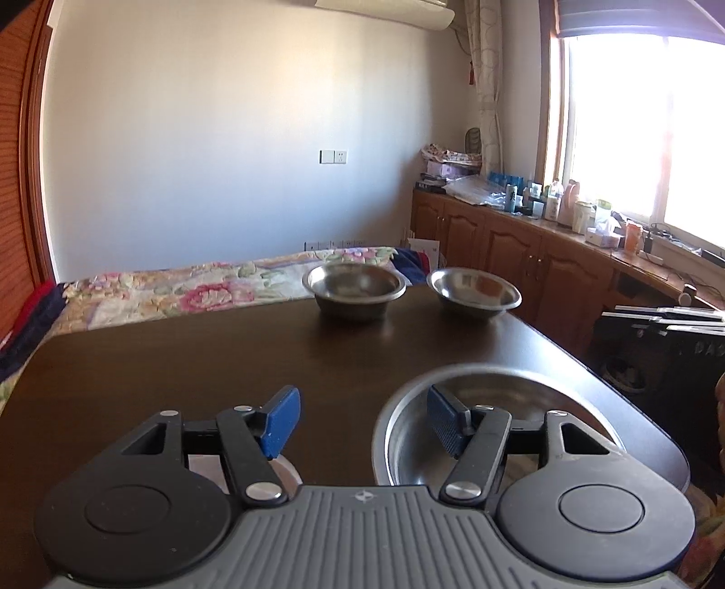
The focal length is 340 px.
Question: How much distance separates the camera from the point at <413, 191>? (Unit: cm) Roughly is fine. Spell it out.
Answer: two hundred seventeen centimetres

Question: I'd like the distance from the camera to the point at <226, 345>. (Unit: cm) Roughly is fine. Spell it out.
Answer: thirty-four centimetres

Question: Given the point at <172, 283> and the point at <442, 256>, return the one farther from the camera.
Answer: the point at <442, 256>

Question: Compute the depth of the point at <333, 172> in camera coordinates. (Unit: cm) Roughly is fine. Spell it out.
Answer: one hundred ninety-three centimetres

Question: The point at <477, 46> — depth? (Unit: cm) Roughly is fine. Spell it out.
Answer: one hundred fifty-two centimetres

